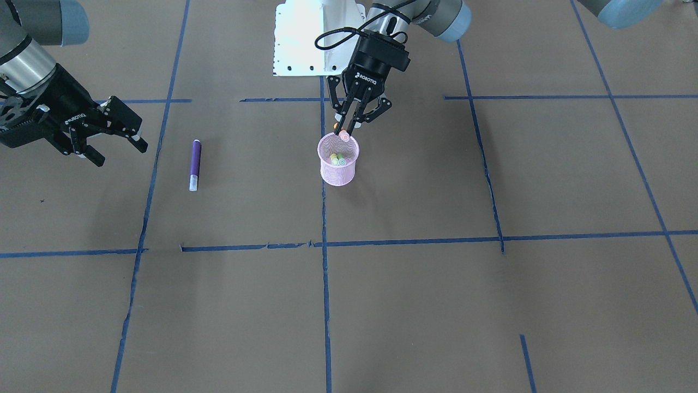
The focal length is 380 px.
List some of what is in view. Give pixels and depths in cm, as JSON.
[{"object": "purple highlighter pen", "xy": [196, 151], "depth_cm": 90.8}, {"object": "pink mesh pen holder", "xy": [338, 162], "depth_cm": 80.5}]
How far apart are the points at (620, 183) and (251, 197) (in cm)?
89.8
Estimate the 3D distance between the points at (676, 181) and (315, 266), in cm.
91.5
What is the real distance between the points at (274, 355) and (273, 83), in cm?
67.8
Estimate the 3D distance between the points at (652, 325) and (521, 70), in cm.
70.4
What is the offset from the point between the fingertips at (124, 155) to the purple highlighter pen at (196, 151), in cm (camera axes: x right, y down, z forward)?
3.3, -3.8, 23.7
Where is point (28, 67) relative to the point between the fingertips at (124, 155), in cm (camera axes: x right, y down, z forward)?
-2.8, -9.8, -16.7
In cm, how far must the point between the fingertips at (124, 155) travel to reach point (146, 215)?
21.3
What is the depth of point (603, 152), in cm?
96.9
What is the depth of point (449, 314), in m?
0.784
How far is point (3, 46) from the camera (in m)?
0.479
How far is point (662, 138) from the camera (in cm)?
99.3
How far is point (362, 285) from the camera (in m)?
0.802
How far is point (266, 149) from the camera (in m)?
0.925
